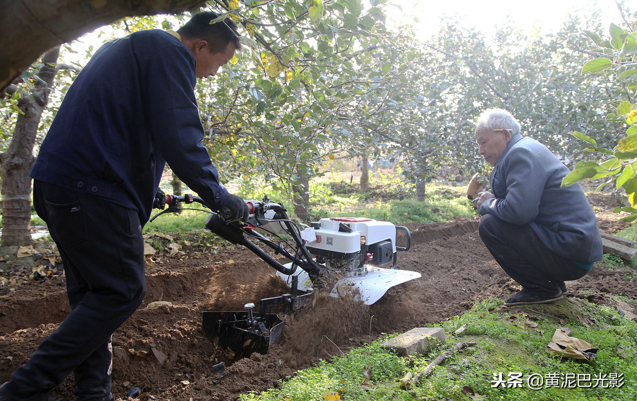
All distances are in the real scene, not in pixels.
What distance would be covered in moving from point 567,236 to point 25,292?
4.73 meters

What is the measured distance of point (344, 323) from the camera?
3.07 m

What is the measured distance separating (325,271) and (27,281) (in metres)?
3.11

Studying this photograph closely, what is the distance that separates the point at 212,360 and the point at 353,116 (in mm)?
4059

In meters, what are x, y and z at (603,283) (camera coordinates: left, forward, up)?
(-2.88, 4.20, -0.84)

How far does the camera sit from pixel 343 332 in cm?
304

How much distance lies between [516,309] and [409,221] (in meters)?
5.11

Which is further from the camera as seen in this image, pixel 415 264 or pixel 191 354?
pixel 415 264

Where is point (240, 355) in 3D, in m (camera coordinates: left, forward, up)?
(0.57, 3.01, -1.13)

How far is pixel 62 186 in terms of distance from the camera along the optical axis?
177 cm

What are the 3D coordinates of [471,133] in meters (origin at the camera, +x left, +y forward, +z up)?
(-2.46, 6.64, 1.08)

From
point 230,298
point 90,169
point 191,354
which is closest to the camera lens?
point 90,169

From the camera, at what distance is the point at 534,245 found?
3.24 m

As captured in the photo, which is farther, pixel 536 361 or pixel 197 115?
pixel 536 361

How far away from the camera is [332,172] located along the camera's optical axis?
39.5 ft

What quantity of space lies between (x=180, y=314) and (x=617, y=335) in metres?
3.25

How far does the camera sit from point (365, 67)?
4.47m

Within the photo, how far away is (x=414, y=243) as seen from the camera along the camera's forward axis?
272 inches

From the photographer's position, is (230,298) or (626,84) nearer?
(230,298)

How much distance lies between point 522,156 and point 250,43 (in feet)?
7.13

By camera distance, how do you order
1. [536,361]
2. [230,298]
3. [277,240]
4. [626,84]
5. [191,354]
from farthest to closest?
[277,240] → [626,84] → [230,298] → [191,354] → [536,361]

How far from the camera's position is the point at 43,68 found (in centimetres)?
521

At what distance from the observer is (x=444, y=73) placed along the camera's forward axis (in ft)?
24.4
